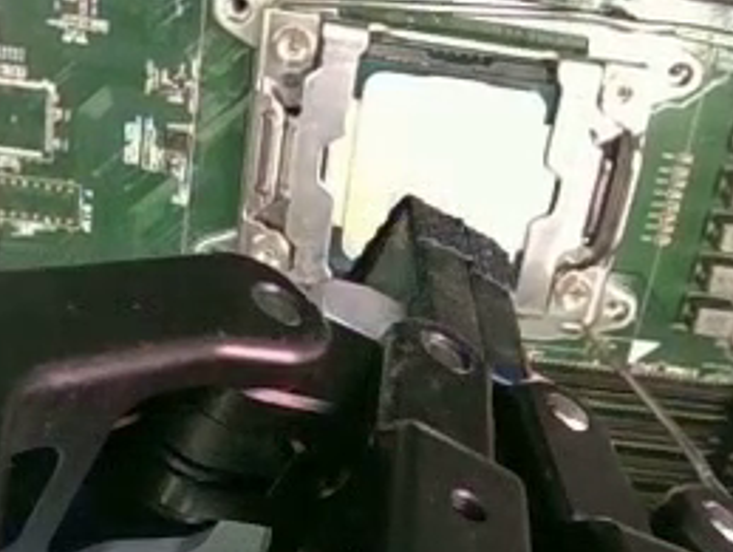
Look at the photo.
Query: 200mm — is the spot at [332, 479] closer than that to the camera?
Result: Yes.
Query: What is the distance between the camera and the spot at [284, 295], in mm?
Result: 117mm.
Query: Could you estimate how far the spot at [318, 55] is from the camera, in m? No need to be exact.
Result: 0.24m.
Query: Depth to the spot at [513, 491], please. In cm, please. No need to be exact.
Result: 10cm.
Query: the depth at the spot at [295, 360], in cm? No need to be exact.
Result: 11cm.
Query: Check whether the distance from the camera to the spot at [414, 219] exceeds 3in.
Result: Yes.
